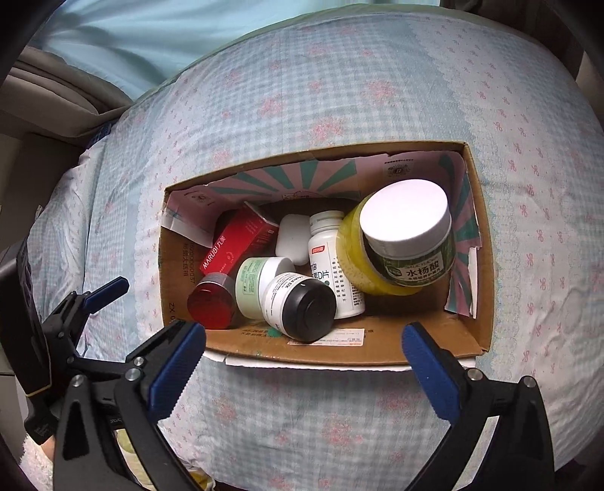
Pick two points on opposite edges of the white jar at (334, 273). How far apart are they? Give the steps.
Real size ≈ 10.5 cm
Edge pixels: (320, 212), (345, 317)
Apparent size = √((345 - 320)² + (317 - 212)²) = 108 px
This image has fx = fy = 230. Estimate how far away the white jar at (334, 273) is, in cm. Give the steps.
Distance from the camera = focal length × real size / apparent size = 230 × 10.5 / 108 = 22.4 cm
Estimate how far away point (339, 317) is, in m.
0.22
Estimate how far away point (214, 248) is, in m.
0.28
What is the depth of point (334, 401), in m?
0.25
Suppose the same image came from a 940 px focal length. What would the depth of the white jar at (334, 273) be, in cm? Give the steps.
Distance from the camera = focal length × real size / apparent size = 940 × 10.5 / 108 = 91.4 cm
